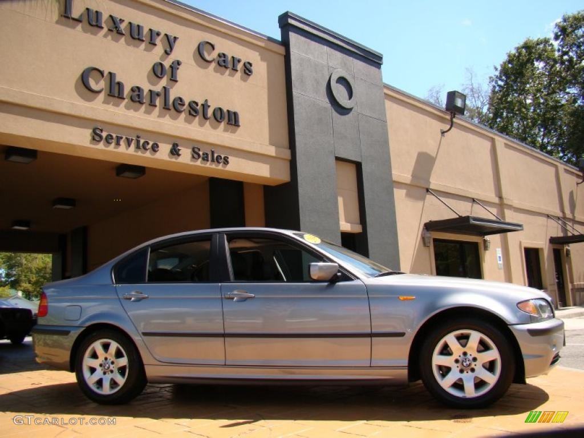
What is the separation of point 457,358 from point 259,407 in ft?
5.43

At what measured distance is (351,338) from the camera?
417 centimetres

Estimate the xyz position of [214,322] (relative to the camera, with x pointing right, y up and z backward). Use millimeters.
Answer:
(-650, -871, -4465)

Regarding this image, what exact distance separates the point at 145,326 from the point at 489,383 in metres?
2.84

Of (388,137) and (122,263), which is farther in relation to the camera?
(388,137)

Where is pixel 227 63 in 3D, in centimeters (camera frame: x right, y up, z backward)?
(-110, 266, -909)

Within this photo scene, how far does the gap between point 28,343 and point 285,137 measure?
26.9ft

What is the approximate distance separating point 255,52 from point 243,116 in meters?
1.35

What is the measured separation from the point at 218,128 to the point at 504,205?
1055 cm

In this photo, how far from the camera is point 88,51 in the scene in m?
7.48

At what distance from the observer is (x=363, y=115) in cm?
1121

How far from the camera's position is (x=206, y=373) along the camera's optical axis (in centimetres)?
448

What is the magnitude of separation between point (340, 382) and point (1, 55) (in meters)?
5.79

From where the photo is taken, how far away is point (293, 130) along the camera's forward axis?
9.66 m

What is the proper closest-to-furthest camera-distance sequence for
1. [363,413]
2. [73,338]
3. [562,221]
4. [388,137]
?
[363,413], [73,338], [388,137], [562,221]

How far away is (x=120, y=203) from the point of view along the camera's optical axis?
13.2m

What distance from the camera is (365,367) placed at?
13.6 feet

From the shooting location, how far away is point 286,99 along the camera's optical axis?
9914 mm

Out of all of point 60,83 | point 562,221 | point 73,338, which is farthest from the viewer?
point 562,221

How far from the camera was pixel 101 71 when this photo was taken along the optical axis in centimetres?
756

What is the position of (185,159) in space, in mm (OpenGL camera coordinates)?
(-1656, 914, -8219)

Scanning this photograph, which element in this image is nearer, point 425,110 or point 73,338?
point 73,338
